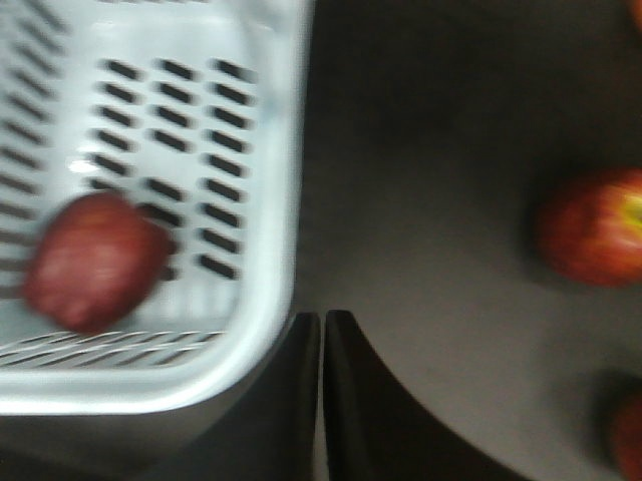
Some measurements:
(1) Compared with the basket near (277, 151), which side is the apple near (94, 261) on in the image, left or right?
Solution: Left
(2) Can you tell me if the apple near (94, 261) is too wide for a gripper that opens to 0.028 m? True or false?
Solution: True
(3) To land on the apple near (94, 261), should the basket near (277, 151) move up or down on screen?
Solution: Down
